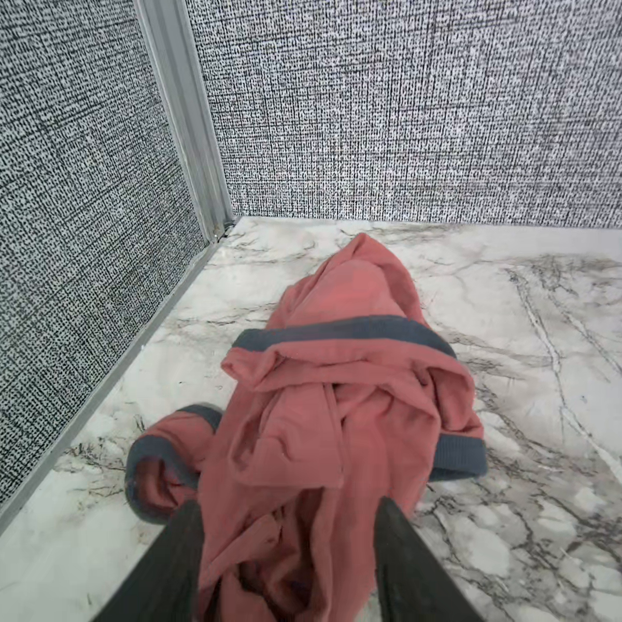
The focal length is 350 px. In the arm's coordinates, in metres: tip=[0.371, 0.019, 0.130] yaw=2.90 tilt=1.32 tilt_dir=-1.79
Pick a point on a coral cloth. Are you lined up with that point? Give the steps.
Coral cloth: pixel (350, 420)
Where the gripper would land if lowered straight down: (306, 612)
Offset right in the image ≈ 0.031 m
Offset up in the image ≈ 0.070 m
Image right, in the arm's axes = (cos(yaw), sin(yaw)) = (cos(2.90), sin(2.90)) = (-0.971, 0.239)
Image up, in the arm's axes = (-sin(yaw), cos(yaw)) = (-0.239, -0.971)
Move = offset right · image right + offset up · image up = 0.031 · (-0.971, 0.239) + 0.070 · (-0.239, -0.971) = (-0.047, -0.061) m
New position = tip + move = (0.371, 0.019) + (-0.047, -0.061) = (0.324, -0.042) m
Length of the move = √((-0.047)² + (-0.061)²) = 0.077 m
Lined up (within 0.02 m)? 0.077 ≥ 0.02, so no
